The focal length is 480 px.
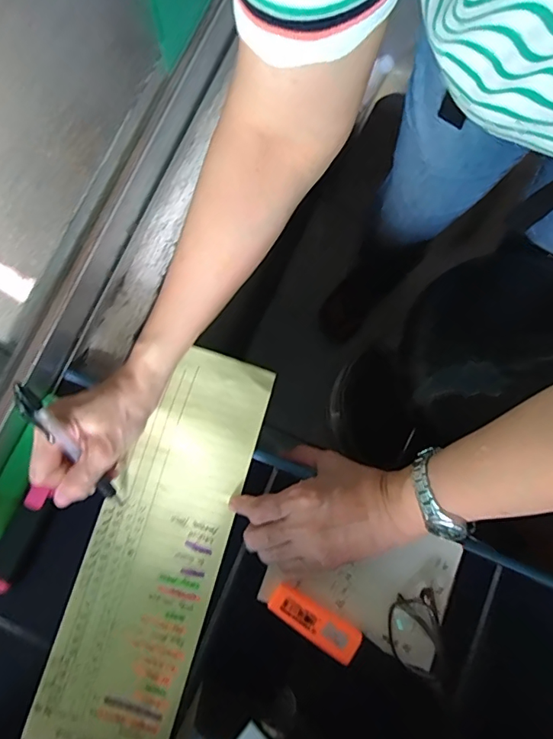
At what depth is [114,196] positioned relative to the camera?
0.405 meters

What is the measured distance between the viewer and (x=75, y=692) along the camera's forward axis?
36.8cm

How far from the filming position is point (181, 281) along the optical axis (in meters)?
0.361

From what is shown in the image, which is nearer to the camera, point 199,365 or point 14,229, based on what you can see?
point 199,365

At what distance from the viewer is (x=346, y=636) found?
371 mm

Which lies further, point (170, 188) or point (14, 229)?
point (14, 229)

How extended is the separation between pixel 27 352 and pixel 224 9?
1.231 ft

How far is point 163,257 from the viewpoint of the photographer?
1.527ft

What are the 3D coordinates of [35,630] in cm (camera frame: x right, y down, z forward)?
(-19.1, 20.7, 37.7)

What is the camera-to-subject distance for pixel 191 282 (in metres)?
0.361

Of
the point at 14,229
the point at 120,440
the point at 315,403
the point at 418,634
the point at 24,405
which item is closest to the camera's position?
the point at 24,405

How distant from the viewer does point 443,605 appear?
1.285ft

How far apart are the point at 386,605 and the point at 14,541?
30.3cm

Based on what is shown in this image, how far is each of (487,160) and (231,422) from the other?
1.505 ft

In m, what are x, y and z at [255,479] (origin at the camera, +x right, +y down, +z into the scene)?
(-0.018, 0.093, 0.404)

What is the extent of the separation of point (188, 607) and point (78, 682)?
98 millimetres

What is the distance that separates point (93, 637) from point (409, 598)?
0.834ft

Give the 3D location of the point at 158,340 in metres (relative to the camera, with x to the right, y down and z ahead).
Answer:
(-0.090, -0.022, 0.363)

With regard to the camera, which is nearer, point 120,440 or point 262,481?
point 120,440

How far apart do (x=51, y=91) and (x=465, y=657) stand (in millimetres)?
2024

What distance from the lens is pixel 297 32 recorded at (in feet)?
0.850

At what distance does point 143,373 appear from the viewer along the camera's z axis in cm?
36.1

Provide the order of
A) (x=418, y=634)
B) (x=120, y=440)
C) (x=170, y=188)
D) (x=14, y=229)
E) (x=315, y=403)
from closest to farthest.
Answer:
(x=120, y=440)
(x=418, y=634)
(x=170, y=188)
(x=315, y=403)
(x=14, y=229)
